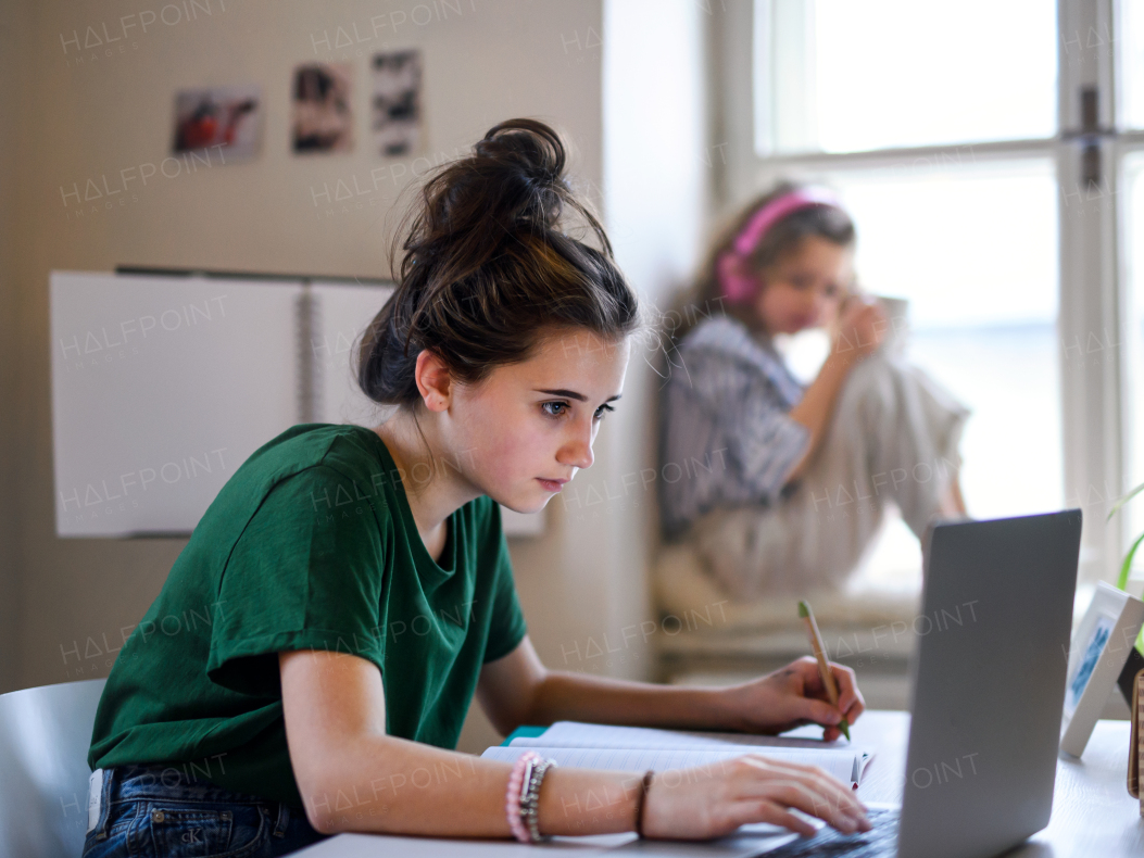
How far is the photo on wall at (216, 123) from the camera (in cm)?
194.6
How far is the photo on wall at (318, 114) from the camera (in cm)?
190.7
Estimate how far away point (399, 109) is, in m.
1.881
